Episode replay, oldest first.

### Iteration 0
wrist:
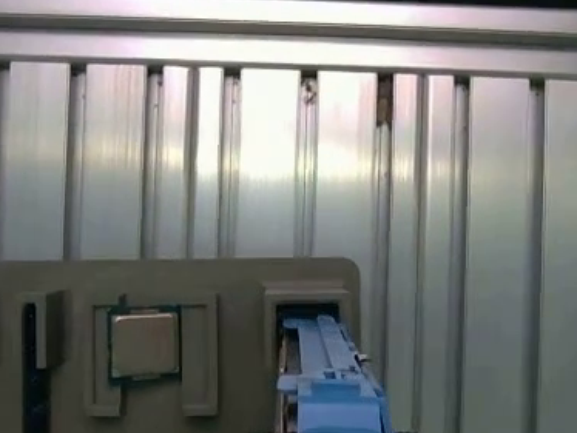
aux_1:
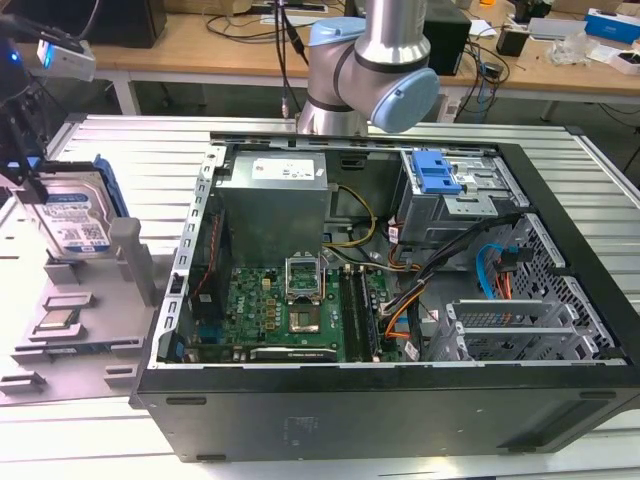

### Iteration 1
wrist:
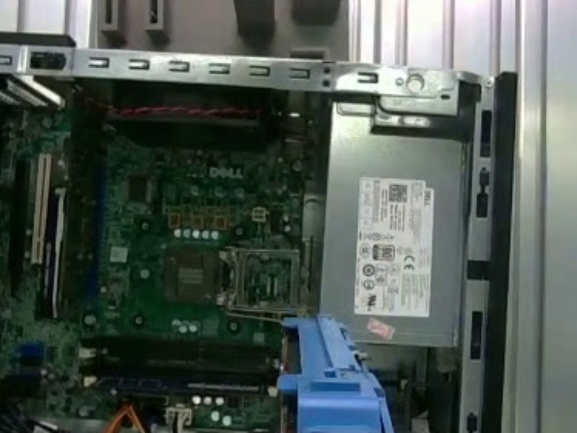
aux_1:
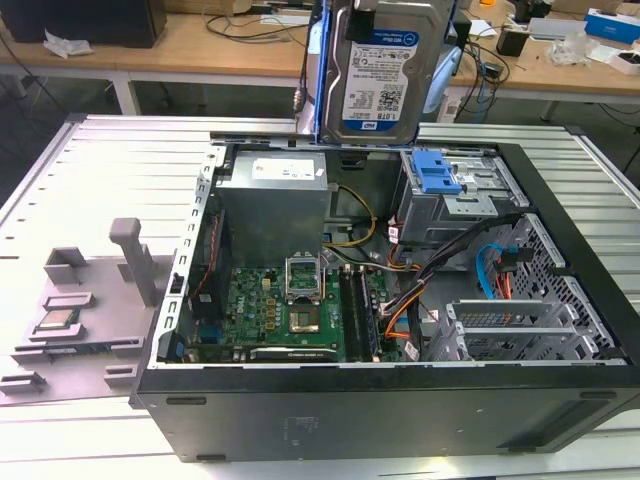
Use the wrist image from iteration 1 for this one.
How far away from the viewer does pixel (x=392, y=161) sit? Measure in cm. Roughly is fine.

Roughly 35 cm

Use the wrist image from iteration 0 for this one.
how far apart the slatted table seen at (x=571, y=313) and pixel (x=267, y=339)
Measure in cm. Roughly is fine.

Roughly 16 cm

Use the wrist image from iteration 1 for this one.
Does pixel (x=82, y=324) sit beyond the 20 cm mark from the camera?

Yes

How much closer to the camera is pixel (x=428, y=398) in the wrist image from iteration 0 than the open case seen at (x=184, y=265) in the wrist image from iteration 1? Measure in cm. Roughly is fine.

17 cm

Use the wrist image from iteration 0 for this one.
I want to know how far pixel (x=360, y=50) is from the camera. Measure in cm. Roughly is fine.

Roughly 32 cm

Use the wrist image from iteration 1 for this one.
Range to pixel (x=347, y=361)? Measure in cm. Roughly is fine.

Roughly 17 cm

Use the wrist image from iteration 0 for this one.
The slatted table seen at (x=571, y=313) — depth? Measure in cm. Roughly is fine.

Roughly 32 cm

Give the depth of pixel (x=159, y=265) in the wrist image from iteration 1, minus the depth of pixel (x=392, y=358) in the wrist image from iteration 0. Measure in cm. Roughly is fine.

17 cm

